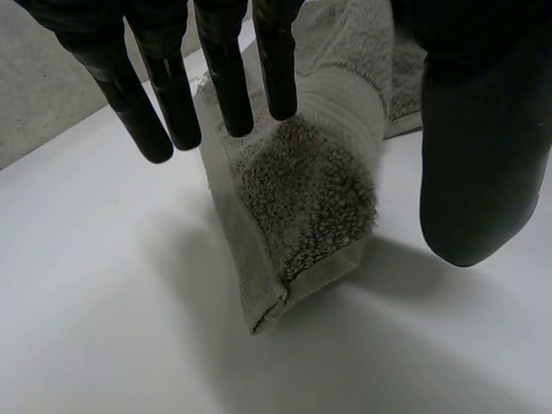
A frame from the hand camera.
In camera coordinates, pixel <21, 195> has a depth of thirty-eight centimetres.
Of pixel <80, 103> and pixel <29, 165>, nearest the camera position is pixel <29, 165>.
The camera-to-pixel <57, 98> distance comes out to fifty-eight centimetres.
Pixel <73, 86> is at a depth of fifty-nine centimetres.
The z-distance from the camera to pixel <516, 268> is sixteen centimetres.
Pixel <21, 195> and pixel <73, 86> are thirty centimetres apart.
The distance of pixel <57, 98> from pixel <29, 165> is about sixteen centimetres.
